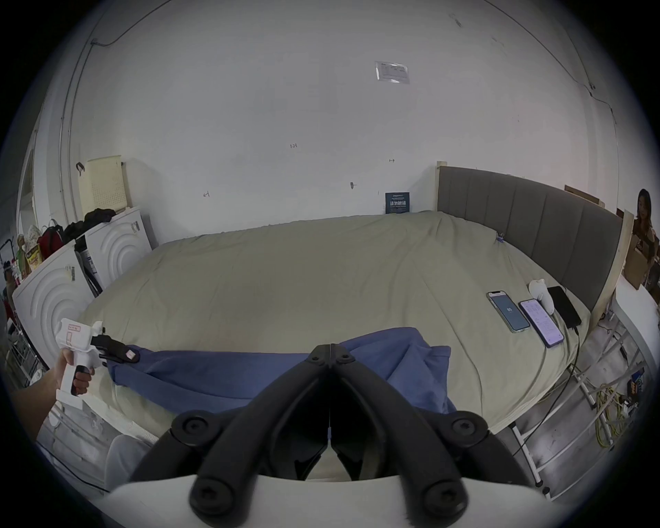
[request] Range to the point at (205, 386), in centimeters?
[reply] In this image, the depth of the point at (205, 386) is roughly 24.3 cm.
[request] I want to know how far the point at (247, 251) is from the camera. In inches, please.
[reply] The point at (247, 251) sits 31.3 in from the camera.
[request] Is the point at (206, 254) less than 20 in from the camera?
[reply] No.
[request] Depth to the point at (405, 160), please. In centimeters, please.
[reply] The point at (405, 160) has a depth from the camera of 113.2 cm.
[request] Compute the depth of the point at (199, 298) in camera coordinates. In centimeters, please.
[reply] The point at (199, 298) is at a depth of 51.2 cm.
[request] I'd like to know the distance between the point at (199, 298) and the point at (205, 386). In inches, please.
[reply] From the point at (199, 298) to the point at (205, 386) it is 13.6 in.
